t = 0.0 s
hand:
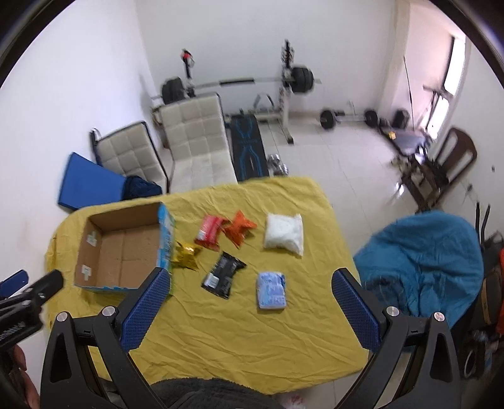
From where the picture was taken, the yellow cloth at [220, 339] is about 416 mm away.
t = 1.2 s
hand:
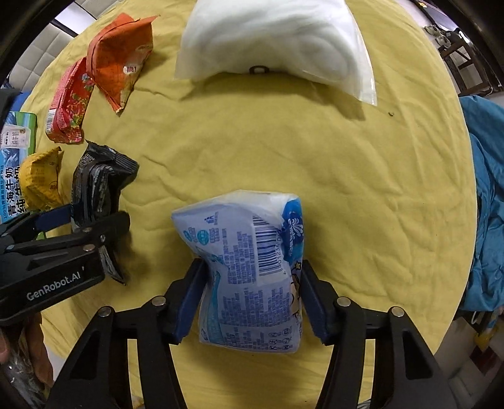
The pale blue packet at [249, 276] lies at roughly 84 mm from the camera.
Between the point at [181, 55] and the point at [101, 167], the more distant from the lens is the point at [101, 167].
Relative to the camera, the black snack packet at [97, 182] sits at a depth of 109 mm.
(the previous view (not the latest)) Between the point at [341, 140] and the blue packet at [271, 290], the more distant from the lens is the point at [341, 140].
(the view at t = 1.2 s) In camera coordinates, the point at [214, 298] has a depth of 90 mm.
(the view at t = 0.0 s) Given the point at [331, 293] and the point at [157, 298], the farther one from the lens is the point at [331, 293].
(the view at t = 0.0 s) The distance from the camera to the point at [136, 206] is 525 mm.
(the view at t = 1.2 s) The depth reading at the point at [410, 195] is 89 mm.
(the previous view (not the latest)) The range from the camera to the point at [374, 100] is 2025 mm.
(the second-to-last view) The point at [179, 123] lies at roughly 1083 mm from the camera.
